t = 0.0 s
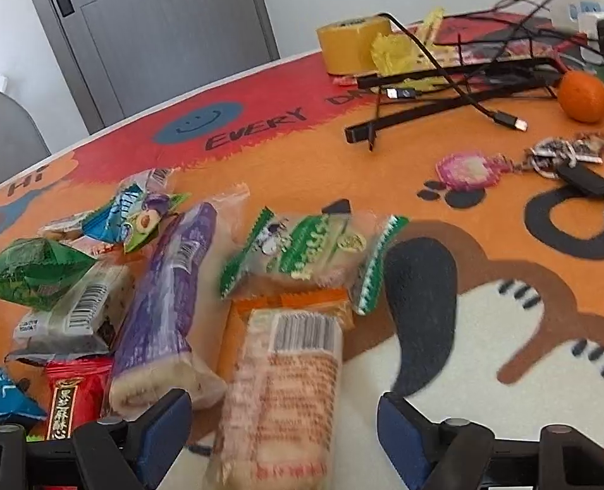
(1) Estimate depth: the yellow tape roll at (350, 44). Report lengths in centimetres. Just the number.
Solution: 44.7
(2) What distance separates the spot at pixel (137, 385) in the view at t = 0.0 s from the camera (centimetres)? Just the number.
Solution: 17.3
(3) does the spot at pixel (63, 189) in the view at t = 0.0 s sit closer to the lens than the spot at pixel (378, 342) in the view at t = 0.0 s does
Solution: No.
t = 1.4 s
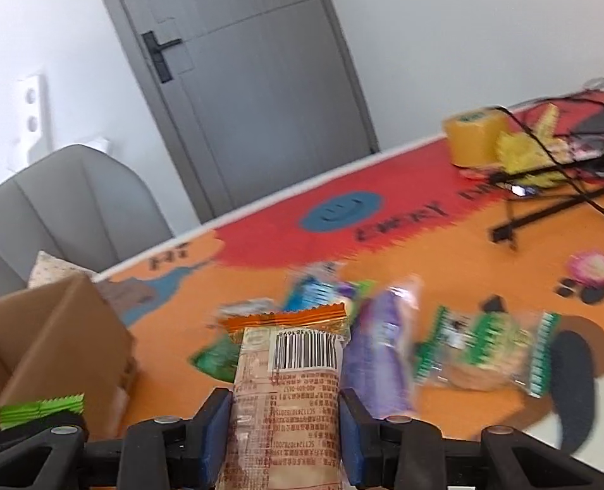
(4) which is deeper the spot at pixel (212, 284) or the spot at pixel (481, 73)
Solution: spot at pixel (481, 73)
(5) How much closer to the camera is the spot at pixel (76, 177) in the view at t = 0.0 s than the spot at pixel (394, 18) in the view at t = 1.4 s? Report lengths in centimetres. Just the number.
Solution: 97.2
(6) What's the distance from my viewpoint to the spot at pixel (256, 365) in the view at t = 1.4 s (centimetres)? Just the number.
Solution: 14.2
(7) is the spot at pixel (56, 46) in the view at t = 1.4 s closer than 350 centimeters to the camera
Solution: Yes.
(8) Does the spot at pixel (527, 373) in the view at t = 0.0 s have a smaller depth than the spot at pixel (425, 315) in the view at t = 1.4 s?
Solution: Yes.
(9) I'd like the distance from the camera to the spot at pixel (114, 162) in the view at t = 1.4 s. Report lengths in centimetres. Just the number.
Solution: 98.6
